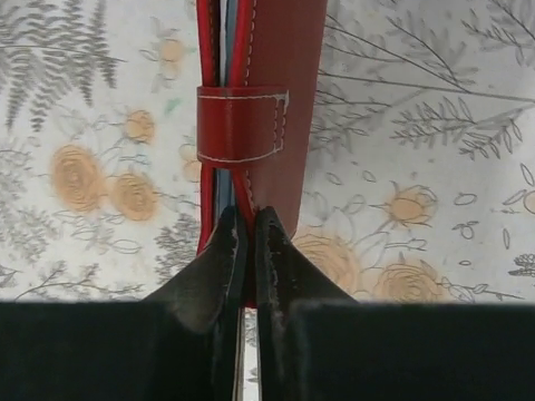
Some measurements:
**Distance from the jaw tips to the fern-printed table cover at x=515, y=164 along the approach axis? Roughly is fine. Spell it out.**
Four centimetres

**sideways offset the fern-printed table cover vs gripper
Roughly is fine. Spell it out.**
Ten centimetres right

